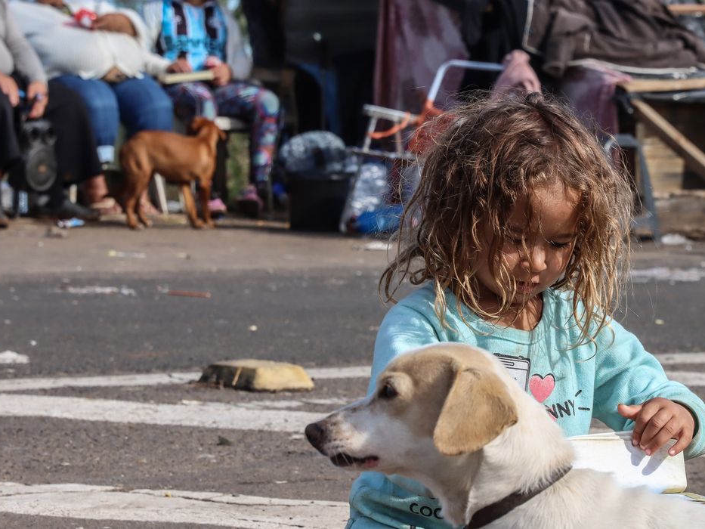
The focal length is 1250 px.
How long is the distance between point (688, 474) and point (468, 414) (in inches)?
88.6

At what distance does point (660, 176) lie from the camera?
12.2 m

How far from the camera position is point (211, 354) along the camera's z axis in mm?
6071

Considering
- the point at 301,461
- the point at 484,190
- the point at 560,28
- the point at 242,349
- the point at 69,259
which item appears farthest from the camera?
the point at 560,28

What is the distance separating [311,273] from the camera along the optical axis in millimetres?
9144

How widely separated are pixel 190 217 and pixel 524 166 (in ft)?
30.8

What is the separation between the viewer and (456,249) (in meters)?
2.89

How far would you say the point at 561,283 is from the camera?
3.03 metres

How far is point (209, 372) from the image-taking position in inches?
215

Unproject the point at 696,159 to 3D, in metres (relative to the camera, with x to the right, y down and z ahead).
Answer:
(3.13, -0.95, 11.49)

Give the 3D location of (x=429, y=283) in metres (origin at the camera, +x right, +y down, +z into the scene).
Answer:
(0.18, 0.04, 3.00)

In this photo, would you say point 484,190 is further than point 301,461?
No

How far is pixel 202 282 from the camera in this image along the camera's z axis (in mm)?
8509

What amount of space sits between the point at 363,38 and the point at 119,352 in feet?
31.5

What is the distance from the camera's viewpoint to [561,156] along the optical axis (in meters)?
2.89

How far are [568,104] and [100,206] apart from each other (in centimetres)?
961

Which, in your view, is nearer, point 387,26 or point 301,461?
point 301,461

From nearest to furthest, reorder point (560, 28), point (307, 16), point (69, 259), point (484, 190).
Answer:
point (484, 190)
point (69, 259)
point (560, 28)
point (307, 16)

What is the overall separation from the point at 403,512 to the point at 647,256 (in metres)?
8.37

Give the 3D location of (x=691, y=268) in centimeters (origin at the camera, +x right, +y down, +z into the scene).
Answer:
(266, 3, 994)

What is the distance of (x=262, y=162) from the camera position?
44.0 ft

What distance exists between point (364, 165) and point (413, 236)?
28.7ft

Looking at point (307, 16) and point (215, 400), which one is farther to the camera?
point (307, 16)
